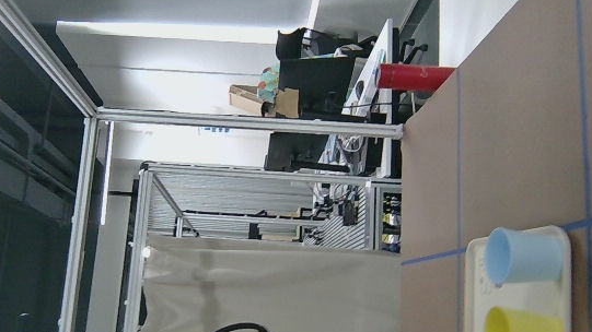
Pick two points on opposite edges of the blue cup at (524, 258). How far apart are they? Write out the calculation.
Physical size ~ 6.6 cm
Opposite edges: (524, 232), (524, 281)
Size in the image = 281 - 232 = 49 px
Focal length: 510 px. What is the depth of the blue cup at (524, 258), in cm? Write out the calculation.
Depth = focal length * physical size / size in the image = 510 * 6.6 / 49 = 68.7 cm
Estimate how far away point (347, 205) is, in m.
2.272
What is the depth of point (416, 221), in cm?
131.3
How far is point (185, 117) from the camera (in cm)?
147.9
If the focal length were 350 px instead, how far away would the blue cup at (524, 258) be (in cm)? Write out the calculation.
Depth = focal length * physical size / size in the image = 350 * 6.6 / 49 = 47.1 cm
